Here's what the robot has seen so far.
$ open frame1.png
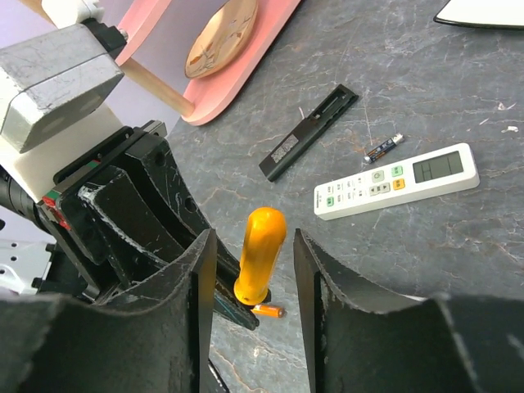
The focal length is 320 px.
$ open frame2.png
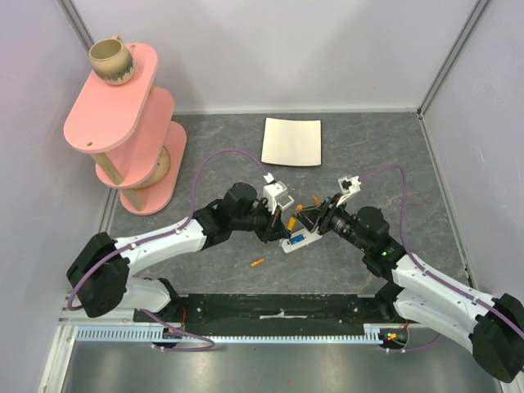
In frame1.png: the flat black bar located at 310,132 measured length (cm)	14.9
